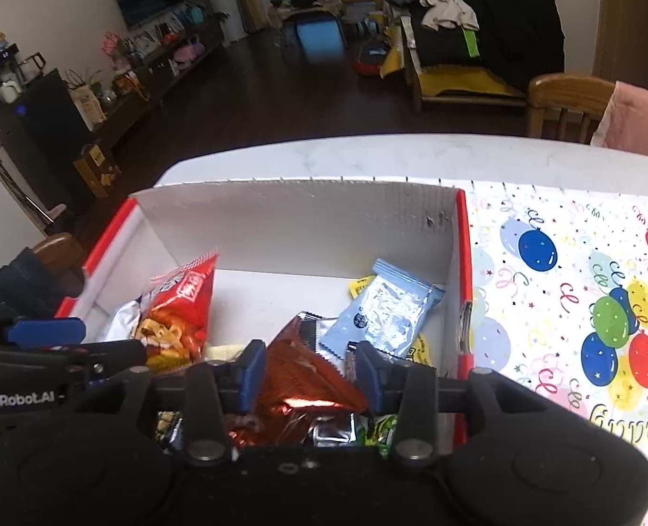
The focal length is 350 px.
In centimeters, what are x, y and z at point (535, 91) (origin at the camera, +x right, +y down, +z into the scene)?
(40.1, -32.2, 51.8)

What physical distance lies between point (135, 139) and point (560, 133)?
274.9 centimetres

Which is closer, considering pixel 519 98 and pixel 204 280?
pixel 204 280

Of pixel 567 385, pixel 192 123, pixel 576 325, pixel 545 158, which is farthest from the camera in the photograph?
pixel 192 123

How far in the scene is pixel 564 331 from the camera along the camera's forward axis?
0.802ft

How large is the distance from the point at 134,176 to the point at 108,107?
29.00 inches

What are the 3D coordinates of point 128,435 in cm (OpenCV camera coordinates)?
(-3.7, 3.3, 5.3)

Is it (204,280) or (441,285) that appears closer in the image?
(204,280)

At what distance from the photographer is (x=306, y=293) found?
0.314m

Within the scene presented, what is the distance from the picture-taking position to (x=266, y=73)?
8.750ft

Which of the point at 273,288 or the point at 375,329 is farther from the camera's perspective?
the point at 273,288

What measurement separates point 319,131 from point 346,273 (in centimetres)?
171.8

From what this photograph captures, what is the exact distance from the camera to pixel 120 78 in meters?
2.216

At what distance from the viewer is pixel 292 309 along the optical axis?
30.8 centimetres

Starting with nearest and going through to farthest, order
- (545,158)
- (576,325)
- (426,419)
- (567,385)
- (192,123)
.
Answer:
1. (426,419)
2. (567,385)
3. (576,325)
4. (545,158)
5. (192,123)

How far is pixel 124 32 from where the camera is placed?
7.659ft

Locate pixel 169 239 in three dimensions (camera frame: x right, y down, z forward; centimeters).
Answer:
(-15.3, -2.4, 32.7)

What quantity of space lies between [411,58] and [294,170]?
149.9 centimetres

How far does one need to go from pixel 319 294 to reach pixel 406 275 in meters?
0.082

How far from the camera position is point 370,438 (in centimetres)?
21.4

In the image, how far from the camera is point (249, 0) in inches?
137.63

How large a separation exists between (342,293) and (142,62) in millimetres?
3211

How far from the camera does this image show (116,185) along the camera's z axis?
1.975m
